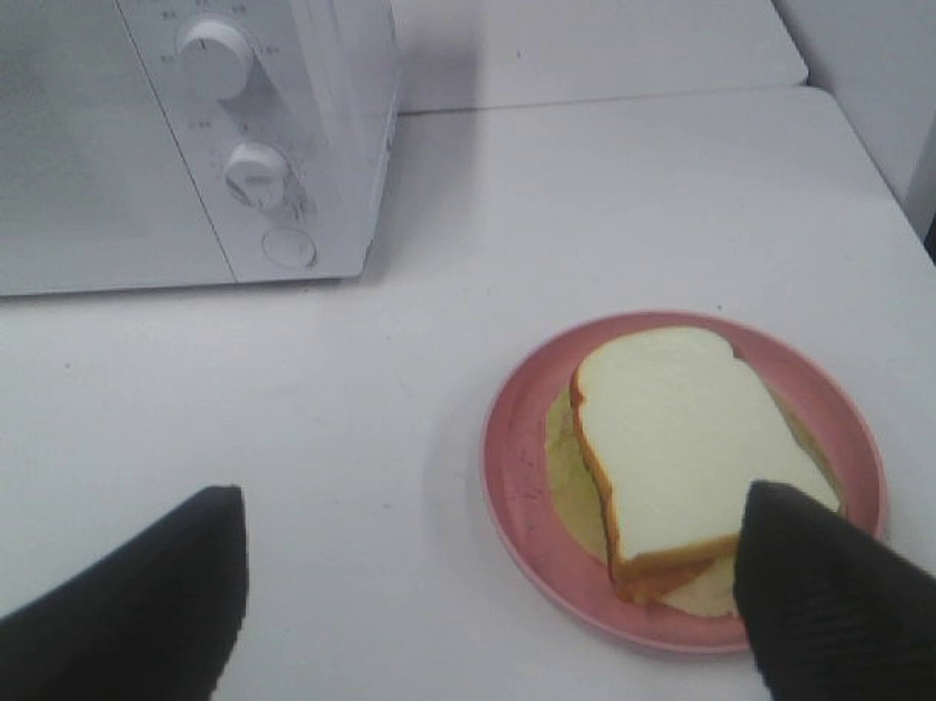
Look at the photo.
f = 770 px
> To bring the pink plate near (538, 538) to the microwave near (192, 142), is the motion to the right or to the left in the image?
left
> With the pink plate near (538, 538) as the goal, is the required motion of the round button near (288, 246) to the left or to the right in the image?
right
> For reaching the pink plate near (538, 538), does the round button go up or down in the picture?
down
> On screen, relative to the pink plate near (538, 538), is the microwave near (192, 142) up or down?
up
> So if the arm pushes the gripper 50 cm forward, do the fingertips end up past the round button or not?
Yes
